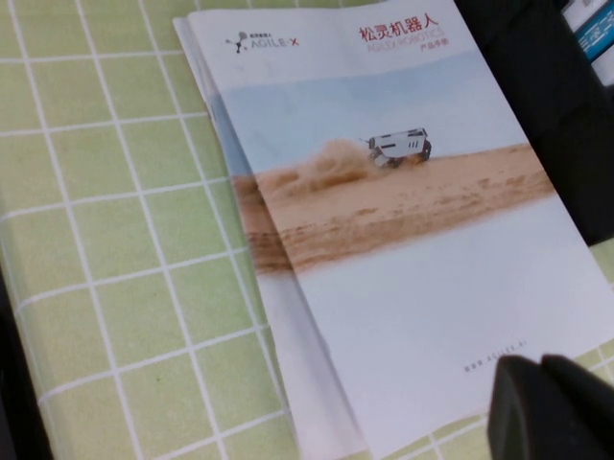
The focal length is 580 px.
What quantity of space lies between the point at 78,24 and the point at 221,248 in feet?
0.54

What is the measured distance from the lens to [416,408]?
32.0 centimetres

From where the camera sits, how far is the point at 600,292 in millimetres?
395

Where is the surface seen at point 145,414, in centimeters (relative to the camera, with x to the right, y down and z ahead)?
(-7.4, 8.5, 27.9)

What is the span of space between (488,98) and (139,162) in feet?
0.84

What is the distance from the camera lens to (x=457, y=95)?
0.42 m

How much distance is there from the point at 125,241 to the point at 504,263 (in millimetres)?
236

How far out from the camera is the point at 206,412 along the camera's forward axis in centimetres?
28.9

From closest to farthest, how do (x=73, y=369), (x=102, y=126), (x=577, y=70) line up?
(x=73, y=369) < (x=102, y=126) < (x=577, y=70)

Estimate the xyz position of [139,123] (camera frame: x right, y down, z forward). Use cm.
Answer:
(-9.4, -6.7, 34.2)

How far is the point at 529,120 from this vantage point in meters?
0.42

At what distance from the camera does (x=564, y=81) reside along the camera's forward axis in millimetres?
391

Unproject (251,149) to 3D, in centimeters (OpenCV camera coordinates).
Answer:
(-2.8, -5.3, 34.5)

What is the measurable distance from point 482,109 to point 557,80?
53mm

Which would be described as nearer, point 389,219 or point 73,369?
point 73,369

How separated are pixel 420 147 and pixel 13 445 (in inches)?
11.48

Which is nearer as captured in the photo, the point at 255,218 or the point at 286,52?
the point at 255,218

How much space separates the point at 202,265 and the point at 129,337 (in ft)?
0.18

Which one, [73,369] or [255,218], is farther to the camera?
[255,218]

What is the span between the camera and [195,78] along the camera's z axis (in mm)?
368

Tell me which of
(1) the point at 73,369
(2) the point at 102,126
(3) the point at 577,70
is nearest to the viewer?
(1) the point at 73,369

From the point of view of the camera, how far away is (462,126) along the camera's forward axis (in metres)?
0.41

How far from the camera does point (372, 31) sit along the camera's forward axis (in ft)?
1.39
